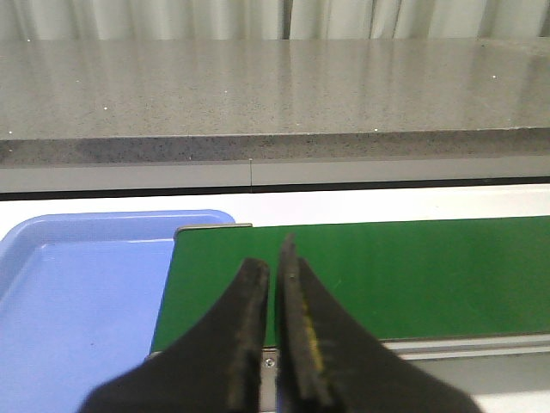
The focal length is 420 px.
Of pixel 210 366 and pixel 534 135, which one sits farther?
pixel 534 135

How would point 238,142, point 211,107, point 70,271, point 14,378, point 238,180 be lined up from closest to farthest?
point 14,378 < point 70,271 < point 238,142 < point 238,180 < point 211,107

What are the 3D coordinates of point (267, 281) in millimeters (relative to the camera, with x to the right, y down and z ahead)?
(-2, 23, 102)

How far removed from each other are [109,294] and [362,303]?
10.38 inches

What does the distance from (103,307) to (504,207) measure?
1.717 feet

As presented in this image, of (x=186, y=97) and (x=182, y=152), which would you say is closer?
(x=182, y=152)

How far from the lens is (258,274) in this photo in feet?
0.333

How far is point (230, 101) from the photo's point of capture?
69.4cm

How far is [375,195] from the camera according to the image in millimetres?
618

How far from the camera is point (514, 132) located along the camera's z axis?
58.5cm

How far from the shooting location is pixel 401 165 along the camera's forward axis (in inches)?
24.04

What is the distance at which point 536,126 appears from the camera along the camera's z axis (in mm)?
587

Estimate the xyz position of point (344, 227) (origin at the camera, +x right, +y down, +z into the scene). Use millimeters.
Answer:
(70, 41, 433)

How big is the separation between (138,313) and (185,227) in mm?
95

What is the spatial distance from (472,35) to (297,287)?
1.208 meters

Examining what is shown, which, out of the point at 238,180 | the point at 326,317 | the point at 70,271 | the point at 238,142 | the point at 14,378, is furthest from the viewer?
the point at 238,180

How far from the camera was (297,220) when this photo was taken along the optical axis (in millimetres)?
565

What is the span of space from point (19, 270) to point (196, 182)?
0.243 metres

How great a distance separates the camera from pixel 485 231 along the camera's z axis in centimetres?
42.5

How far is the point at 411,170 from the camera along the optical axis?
2.027 ft

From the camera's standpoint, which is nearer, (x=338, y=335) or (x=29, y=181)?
(x=338, y=335)

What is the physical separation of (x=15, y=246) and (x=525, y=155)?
67.6 cm

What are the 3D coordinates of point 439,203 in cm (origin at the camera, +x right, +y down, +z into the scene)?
(23.2, 2.3, 59.8)
